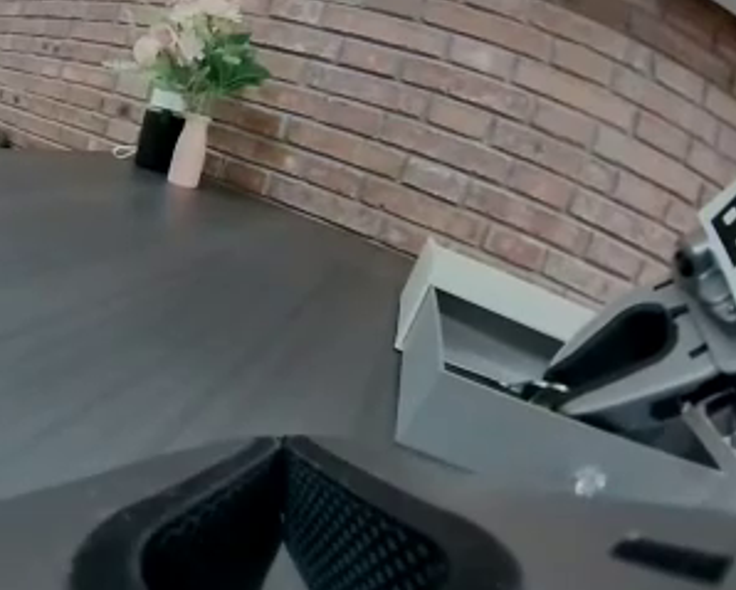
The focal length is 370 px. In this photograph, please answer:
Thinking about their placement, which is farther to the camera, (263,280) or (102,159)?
(102,159)

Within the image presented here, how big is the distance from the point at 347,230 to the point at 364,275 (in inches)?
9.42

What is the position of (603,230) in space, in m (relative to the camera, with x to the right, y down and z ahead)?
(0.436, -0.106, 0.655)

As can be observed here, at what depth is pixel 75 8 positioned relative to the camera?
0.63 m

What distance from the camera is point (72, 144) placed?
2.441 feet

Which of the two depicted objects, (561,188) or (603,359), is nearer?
(603,359)

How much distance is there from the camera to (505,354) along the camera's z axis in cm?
34.2

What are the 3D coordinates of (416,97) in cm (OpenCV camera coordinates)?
(9.9, -35.2, 62.9)

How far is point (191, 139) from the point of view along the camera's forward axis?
0.55 m

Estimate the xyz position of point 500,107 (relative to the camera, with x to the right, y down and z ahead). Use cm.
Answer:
(24.6, -32.2, 61.7)

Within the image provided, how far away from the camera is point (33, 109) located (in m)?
0.73

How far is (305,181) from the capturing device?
700mm

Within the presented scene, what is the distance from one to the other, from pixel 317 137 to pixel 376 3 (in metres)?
0.28

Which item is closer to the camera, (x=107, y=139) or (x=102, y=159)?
(x=102, y=159)

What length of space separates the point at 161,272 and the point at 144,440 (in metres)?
0.18

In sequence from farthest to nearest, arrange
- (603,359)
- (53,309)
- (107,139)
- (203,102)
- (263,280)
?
1. (107,139)
2. (203,102)
3. (263,280)
4. (603,359)
5. (53,309)

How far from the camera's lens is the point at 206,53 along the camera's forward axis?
18.08 inches

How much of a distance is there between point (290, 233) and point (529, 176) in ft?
1.43

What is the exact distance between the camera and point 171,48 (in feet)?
1.36

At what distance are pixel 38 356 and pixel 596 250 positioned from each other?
79.5cm

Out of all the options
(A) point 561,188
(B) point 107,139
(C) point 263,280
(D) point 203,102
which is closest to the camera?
(C) point 263,280

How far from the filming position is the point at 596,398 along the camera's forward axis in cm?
21.7

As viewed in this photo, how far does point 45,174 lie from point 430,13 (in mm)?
698
